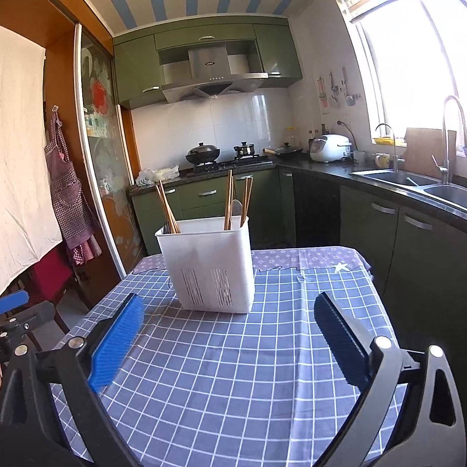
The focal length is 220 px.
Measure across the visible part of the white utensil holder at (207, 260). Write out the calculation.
Real size ≈ 16.3 cm
Opposite edges: (201, 219), (209, 311)
Size in pixels = √((209 − 201)² + (311 − 219)²) = 92 px
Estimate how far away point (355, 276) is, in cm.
39.0
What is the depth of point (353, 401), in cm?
17.2
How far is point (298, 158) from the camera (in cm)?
185.2
